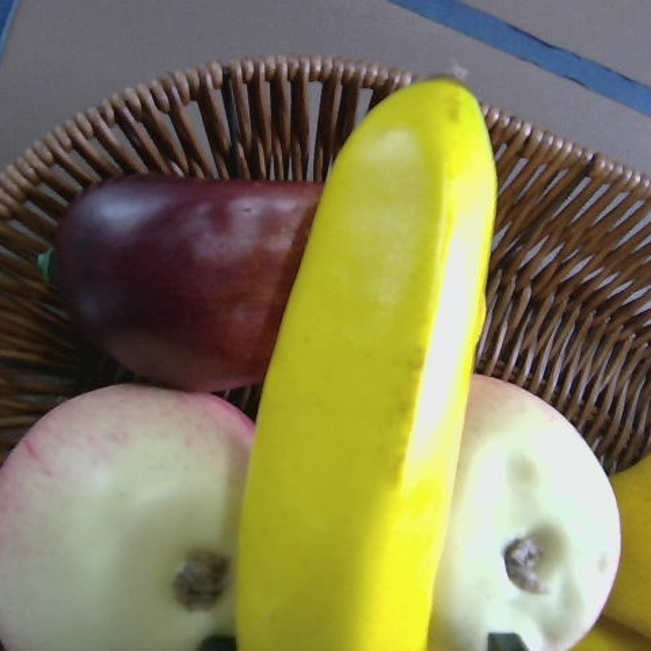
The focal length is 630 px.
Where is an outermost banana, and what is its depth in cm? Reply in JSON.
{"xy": [345, 514], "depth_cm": 11.7}
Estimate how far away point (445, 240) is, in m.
0.119
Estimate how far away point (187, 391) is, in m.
0.167
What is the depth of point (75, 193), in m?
0.175
